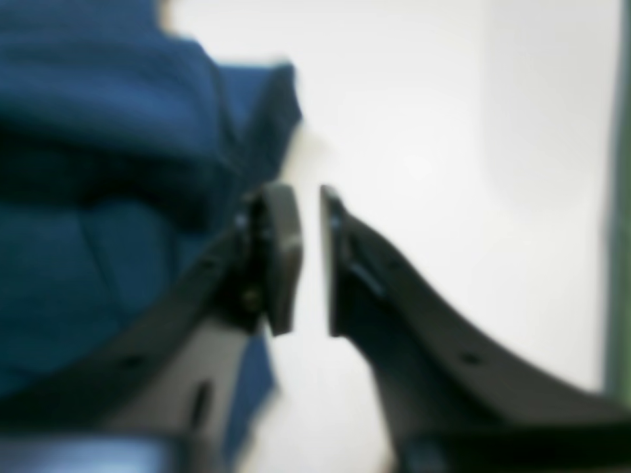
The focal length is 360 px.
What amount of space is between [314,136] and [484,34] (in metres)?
0.141

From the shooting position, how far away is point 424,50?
0.760ft

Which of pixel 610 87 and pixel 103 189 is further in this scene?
pixel 610 87

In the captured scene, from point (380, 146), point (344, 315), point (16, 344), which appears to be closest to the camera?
point (344, 315)

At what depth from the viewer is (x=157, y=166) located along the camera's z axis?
0.165 m

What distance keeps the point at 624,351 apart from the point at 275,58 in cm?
26.3

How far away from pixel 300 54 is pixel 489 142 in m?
0.127

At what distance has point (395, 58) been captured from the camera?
227 mm

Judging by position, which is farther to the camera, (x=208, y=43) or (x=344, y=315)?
(x=208, y=43)

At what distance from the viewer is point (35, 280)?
0.161 meters

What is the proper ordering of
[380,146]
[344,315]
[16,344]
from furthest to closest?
[380,146]
[16,344]
[344,315]

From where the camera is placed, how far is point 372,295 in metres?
0.077

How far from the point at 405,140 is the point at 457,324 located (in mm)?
168

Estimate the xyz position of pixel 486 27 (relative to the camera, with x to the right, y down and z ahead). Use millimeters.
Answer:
(114, -140, 244)

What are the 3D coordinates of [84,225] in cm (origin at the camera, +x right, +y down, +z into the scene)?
(-11.0, -0.5, 16.7)

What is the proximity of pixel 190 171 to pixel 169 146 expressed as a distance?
15 mm

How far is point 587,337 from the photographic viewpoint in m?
0.209

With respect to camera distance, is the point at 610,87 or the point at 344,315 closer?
the point at 344,315

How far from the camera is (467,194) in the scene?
0.216m

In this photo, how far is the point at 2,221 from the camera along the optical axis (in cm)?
16.2

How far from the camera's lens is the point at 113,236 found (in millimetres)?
168

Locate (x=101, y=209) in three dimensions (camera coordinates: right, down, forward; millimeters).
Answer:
(-103, -13, 169)

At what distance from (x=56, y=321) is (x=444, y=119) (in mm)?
234
